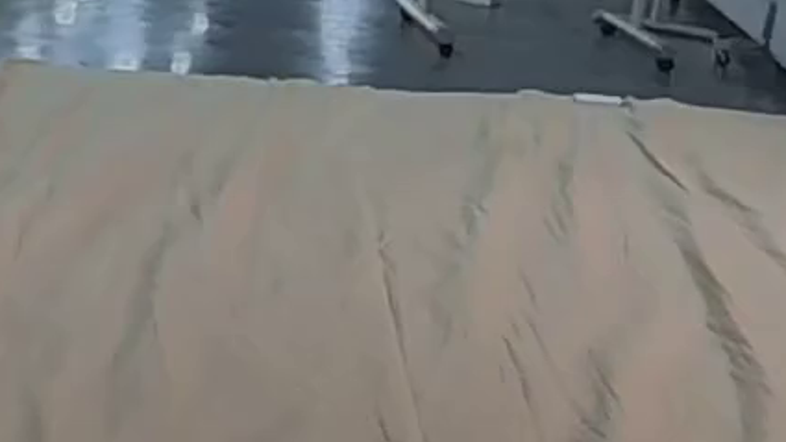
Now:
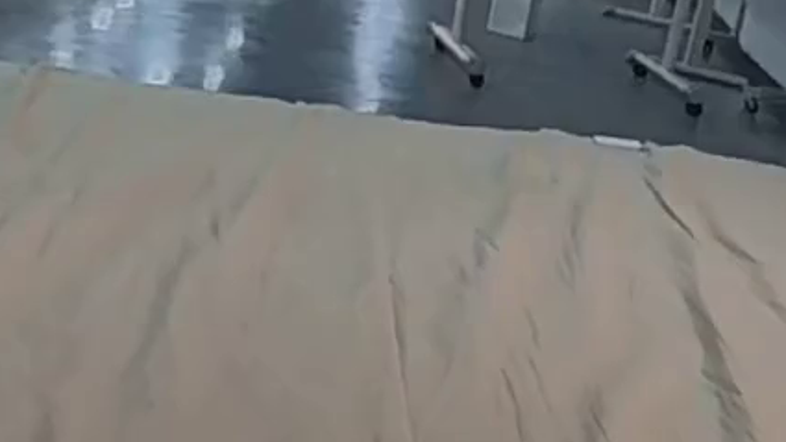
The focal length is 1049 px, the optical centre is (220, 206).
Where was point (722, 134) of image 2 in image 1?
[697, 86]
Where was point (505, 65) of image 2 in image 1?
[473, 33]
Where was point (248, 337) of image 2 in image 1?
[238, 320]
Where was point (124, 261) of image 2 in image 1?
[104, 251]
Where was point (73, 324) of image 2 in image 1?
[55, 319]
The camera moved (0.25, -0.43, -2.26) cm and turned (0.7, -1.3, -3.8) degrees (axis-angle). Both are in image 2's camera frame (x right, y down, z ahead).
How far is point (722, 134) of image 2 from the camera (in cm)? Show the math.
In image 1: (697, 86)
Lens distortion: too large to triangulate
Depth ≈ 298.4 cm
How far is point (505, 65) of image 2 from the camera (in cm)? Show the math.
In image 1: (473, 33)
Lens distortion: too large to triangulate
Depth ≈ 338.9 cm
